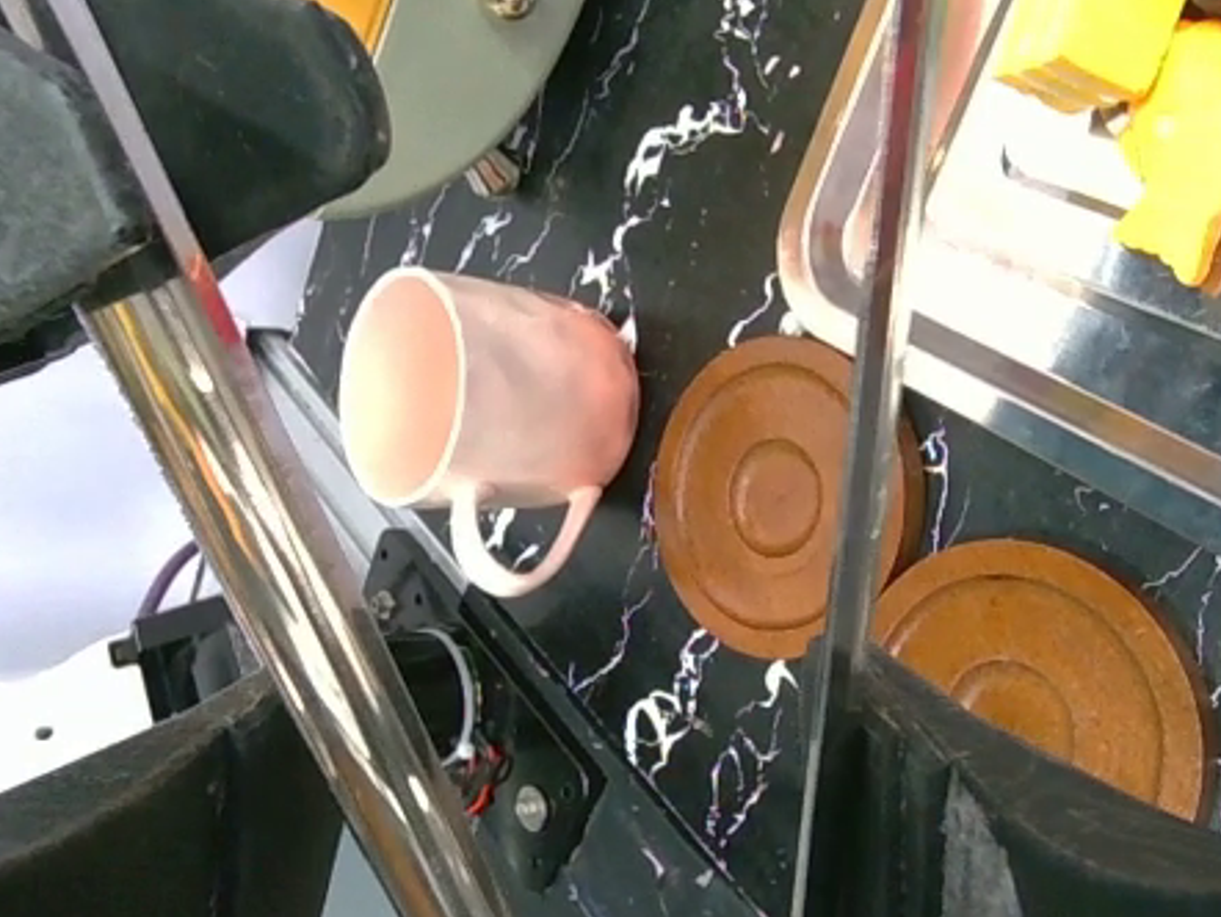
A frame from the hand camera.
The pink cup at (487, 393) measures 115 mm across.
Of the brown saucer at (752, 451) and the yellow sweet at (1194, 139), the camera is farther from the brown saucer.
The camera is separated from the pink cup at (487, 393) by 372 mm.
